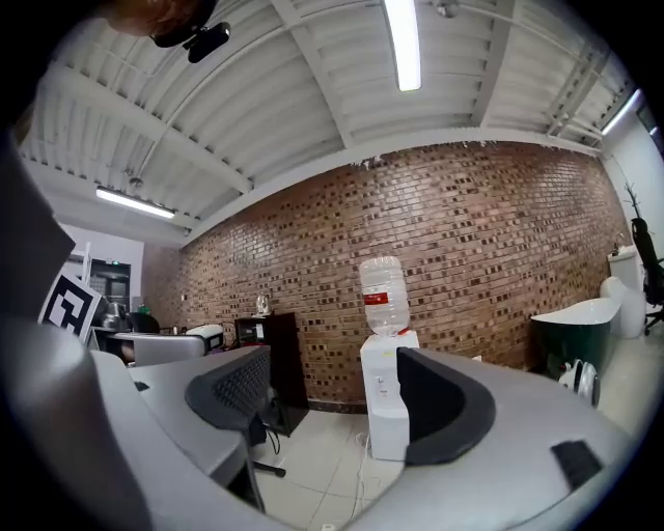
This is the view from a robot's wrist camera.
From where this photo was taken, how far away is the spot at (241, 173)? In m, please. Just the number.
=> 1.783
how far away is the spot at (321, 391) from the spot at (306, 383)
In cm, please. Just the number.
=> 16.7
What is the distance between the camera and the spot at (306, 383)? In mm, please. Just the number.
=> 1344
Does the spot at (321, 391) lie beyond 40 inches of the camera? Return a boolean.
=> True
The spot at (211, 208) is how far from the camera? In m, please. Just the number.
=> 2.261
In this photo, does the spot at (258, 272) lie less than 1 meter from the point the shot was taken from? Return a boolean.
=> False
